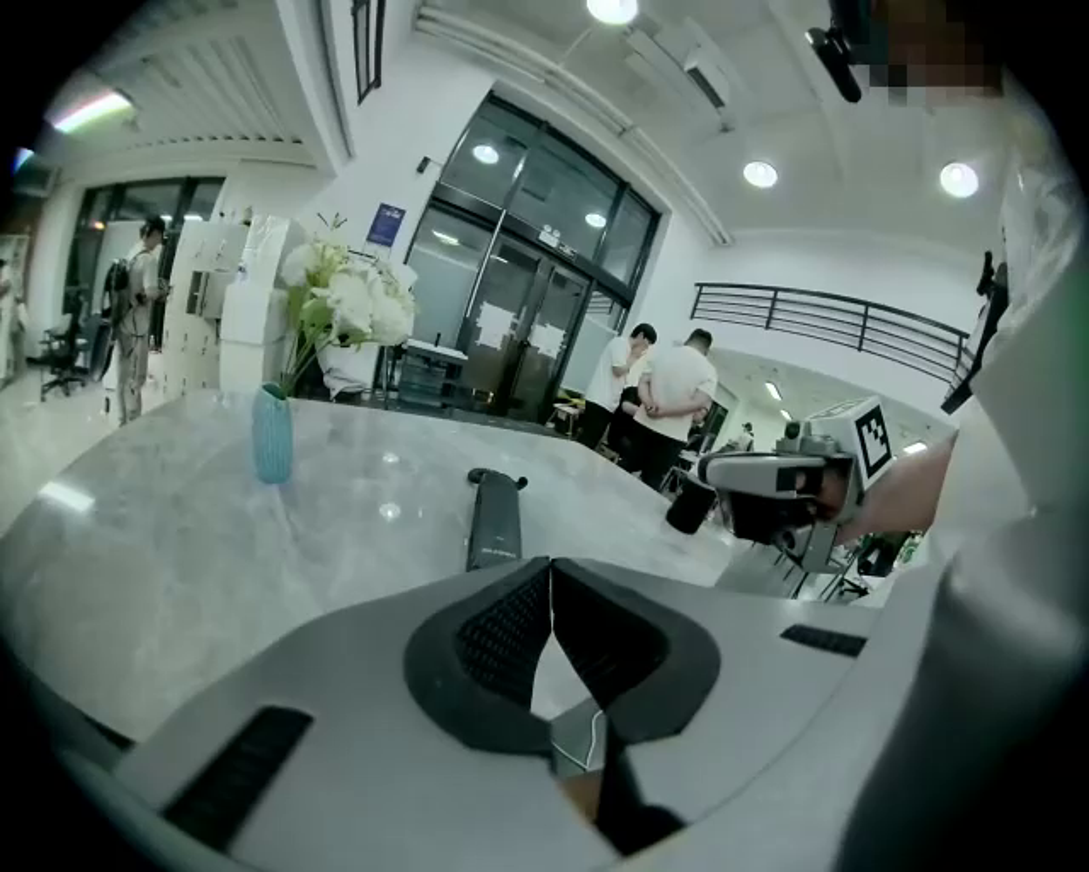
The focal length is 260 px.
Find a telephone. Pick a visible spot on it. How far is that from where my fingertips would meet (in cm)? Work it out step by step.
Where the fingertips would meet: at (564, 553), depth ≈ 11.0 cm
Telephone: at (492, 522), depth ≈ 27.0 cm
Ahead = object depth - fingertip depth = 27.0 - 11.0 = 16.0 cm
Right of the fingertips ≈ -6.7 cm
Down from the fingertips ≈ 4.1 cm
Distance = √(ahead² + right² + down²) = √(16.0² + (-6.7)² + 4.1²) = 17.8 cm
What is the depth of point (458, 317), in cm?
286.7
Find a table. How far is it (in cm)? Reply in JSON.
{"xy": [358, 545], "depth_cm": 22.5}
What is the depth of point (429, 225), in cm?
228.9
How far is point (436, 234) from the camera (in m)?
2.370
